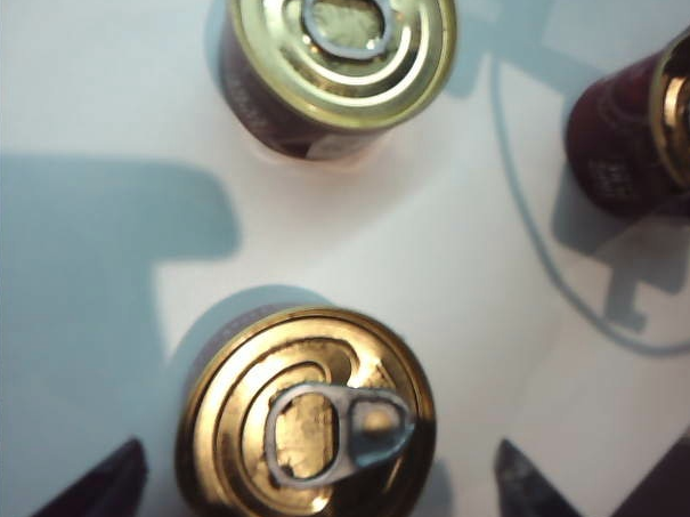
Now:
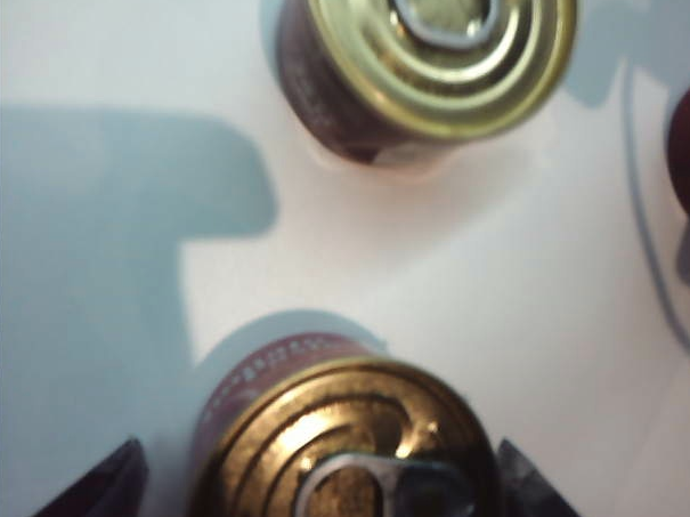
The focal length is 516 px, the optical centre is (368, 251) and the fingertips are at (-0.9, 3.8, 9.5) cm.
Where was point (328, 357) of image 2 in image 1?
[287, 310]
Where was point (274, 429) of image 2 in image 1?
[246, 366]
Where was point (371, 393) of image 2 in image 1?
[324, 335]
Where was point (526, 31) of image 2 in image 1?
[417, 42]
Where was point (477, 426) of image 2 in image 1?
[413, 360]
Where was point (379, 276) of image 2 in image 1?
[324, 252]
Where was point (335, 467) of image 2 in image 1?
[297, 393]
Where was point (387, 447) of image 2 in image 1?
[340, 378]
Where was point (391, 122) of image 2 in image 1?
[312, 120]
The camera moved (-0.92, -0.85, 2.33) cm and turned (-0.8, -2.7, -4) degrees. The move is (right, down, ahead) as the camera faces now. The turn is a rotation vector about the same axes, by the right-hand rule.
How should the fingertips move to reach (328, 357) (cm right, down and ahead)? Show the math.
Match in image 1: (287, 310)
Lens distortion: small
With the camera's turn undone = (287, 310) rotated by (0.8, 2.7, 4) degrees = (308, 297)
Shift in y = 297 - 357 = -60 px
Pixels from centre = 297 - 251 = 46 px
Depth = (focal length * move down - pixels from centre * move ahead) / shift = (516 * (-0.85) - 46 * 2.33) / (-60) = (-438.6 - 107.18) / (-60) = -545.78 / (-60) = 9.1 cm
Right of the camera = (x - centre x) * depth / focal length = (328 - 368) * 9.1 / 516 = -0.7 cm
Down from the camera = (y - centre y) * depth / focal length = (357 - 251) * 9.1 / 516 = 1.9 cm
Offset = (right, down, depth) - fingertips = (-0.7, 1.9, 9.1) - (-0.9, 3.8, 9.5) = (0.2, -1.9, -0.4) cm
Would closing now pinch that exact spot? no
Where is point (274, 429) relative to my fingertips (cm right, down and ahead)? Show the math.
Match in image 1: (246, 366)
Lens distortion: small
With the camera's turn undone = (246, 366) rotated by (0.8, 2.7, 4) degrees = (264, 350)
Shift in y = 350 - 429 = -79 px
Pixels from centre = 350 - 251 = 99 px
Depth = (focal length * move down - pixels from centre * move ahead) / shift = (516 * (-0.85) - 99 * 2.33) / (-79) = (-438.6 - 230.67) / (-79) = -669.27 / (-79) = 8.5 cm
Right of the camera = (x - centre x) * depth / focal length = (274 - 368) * 8.5 / 516 = -1.5 cm
Down from the camera = (y - centre y) * depth / focal length = (429 - 251) * 8.5 / 516 = 2.9 cm
Offset = (right, down, depth) - fingertips = (-1.5, 2.9, 8.5) - (-0.9, 3.8, 9.5) = (-0.6, -0.9, -1.0) cm
Would closing now pinch that exact spot? maybe
